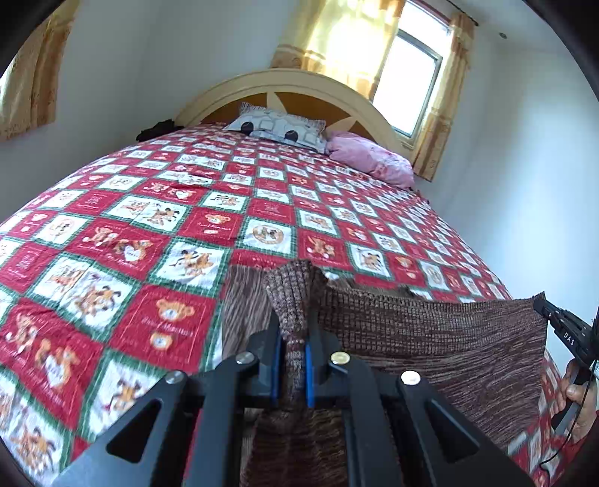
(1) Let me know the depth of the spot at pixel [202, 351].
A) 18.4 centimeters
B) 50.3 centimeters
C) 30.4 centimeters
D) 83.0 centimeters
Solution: A
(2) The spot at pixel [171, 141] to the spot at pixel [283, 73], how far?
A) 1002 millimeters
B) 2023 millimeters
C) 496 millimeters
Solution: A
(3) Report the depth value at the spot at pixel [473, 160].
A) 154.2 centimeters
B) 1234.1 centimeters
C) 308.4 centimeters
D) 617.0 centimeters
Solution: A
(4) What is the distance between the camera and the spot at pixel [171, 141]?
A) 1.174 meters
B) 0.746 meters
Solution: B
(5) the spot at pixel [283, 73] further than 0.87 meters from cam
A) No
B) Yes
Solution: B
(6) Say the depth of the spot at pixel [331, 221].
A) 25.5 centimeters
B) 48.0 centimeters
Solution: B
